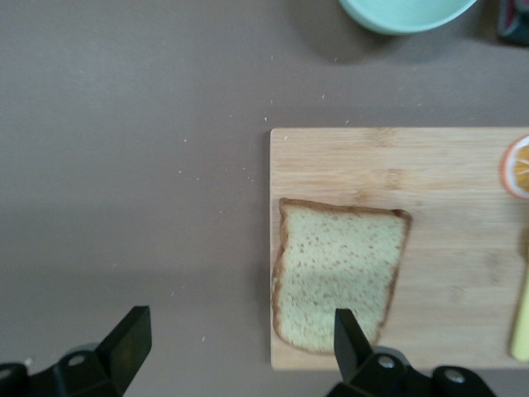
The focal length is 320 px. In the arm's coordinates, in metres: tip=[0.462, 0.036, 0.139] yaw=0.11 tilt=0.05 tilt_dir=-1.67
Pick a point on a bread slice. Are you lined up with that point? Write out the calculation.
Bread slice: pixel (340, 252)
Going straight down, the gripper lands at: (255, 236)
Offset right in the picture: about 0.078 m
Offset up in the picture: about -0.011 m
Picture right, in the arm's axes = (cos(yaw), sin(yaw)) = (cos(0.11), sin(0.11)) = (0.994, 0.110)
Picture up, in the arm's axes = (-sin(yaw), cos(yaw)) = (-0.110, 0.994)
Move = offset right * picture right + offset up * picture up = 0.078 * (0.994, 0.110) + (-0.011) * (-0.110, 0.994) = (0.079, -0.002) m
Target = tip + move = (0.462, 0.036) + (0.079, -0.002) = (0.541, 0.034) m
Distance to move = sqrt(0.079^2 + (-0.002)^2) = 0.079 m
Lined up (within 0.02 m)? 0.079 >= 0.02, so no
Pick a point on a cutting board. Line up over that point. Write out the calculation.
Cutting board: pixel (452, 312)
Going straight down, the gripper lands at: (255, 236)
Offset right in the picture: about 0.192 m
Offset up in the picture: about -0.077 m
Picture right, in the arm's axes = (cos(yaw), sin(yaw)) = (cos(0.11), sin(0.11)) = (0.994, 0.110)
Picture up, in the arm's axes = (-sin(yaw), cos(yaw)) = (-0.110, 0.994)
Move = offset right * picture right + offset up * picture up = 0.192 * (0.994, 0.110) + (-0.077) * (-0.110, 0.994) = (0.199, -0.055) m
Target = tip + move = (0.462, 0.036) + (0.199, -0.055) = (0.661, -0.019) m
Distance to move = sqrt(0.199^2 + (-0.055)^2) = 0.206 m
Lined up to begin with (within 0.02 m)? 0.206 >= 0.02, so no
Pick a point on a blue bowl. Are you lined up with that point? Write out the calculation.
Blue bowl: pixel (392, 14)
Going straight down, the gripper lands at: (255, 236)
Offset right in the picture: about 0.113 m
Offset up in the picture: about 0.189 m
Picture right, in the arm's axes = (cos(yaw), sin(yaw)) = (cos(0.11), sin(0.11)) = (0.994, 0.110)
Picture up, in the arm's axes = (-sin(yaw), cos(yaw)) = (-0.110, 0.994)
Move = offset right * picture right + offset up * picture up = 0.113 * (0.994, 0.110) + 0.189 * (-0.110, 0.994) = (0.092, 0.200) m
Target = tip + move = (0.462, 0.036) + (0.092, 0.200) = (0.554, 0.236) m
Distance to move = sqrt(0.092^2 + 0.200^2) = 0.220 m
Lined up (within 0.02 m)? 0.220 >= 0.02, so no
